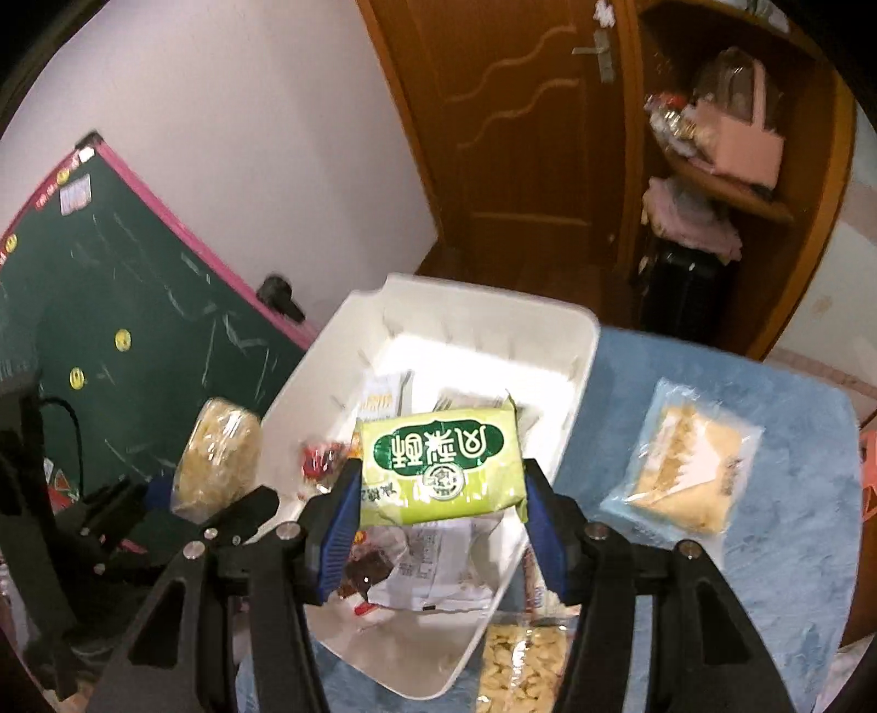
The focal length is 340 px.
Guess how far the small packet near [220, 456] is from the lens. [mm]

126 mm.

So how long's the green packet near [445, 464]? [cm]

5.4 cm.

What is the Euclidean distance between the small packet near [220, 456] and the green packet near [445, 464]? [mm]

103 mm.

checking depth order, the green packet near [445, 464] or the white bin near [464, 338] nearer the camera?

The green packet.

